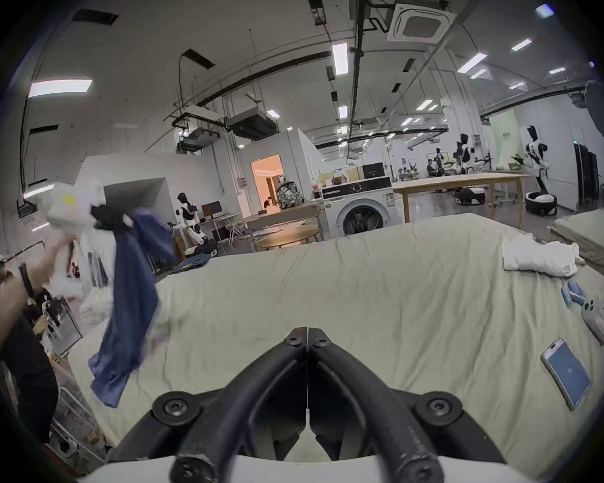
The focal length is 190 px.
- viewer distance to the point at (471, 196): 2.8 meters
- depth of the point at (459, 288): 0.4 meters
- the point at (198, 364) depth: 0.3 meters
- the point at (277, 290) distance from viewpoint: 0.6 meters
- d(the point at (277, 290), the point at (471, 196)): 4.3 meters
